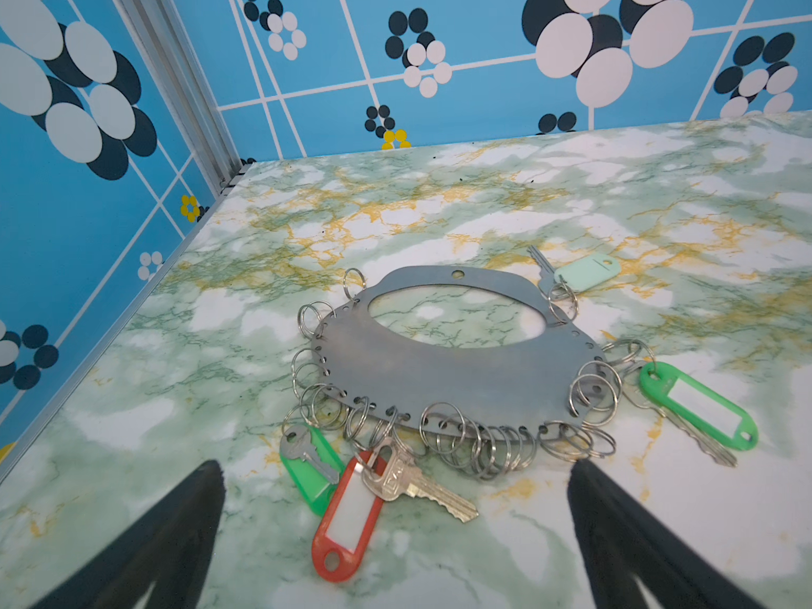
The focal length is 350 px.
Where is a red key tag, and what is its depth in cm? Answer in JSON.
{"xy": [345, 530], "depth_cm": 15.4}
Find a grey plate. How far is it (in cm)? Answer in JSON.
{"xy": [505, 384], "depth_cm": 19.0}
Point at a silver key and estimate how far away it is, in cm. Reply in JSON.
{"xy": [295, 443], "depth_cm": 18.4}
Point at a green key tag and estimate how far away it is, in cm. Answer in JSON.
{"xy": [670, 386], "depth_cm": 17.3}
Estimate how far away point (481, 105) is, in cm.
41.6
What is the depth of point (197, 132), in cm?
44.2
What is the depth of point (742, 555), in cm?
12.9
